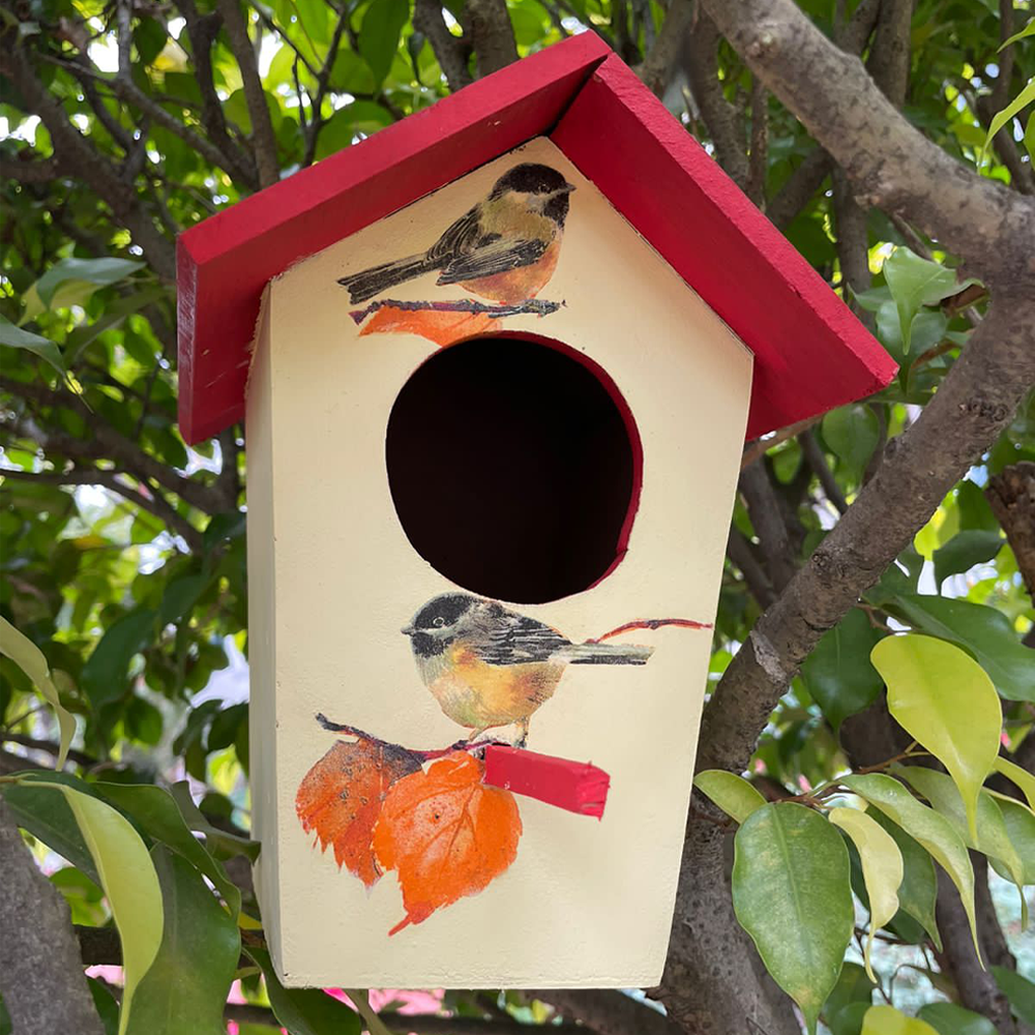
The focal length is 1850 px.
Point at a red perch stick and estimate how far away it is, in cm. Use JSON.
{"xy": [549, 778], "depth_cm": 41.7}
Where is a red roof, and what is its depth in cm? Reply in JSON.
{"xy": [607, 156], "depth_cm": 44.0}
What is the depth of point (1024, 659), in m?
0.47
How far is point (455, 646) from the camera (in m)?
0.44
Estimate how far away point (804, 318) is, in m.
0.44
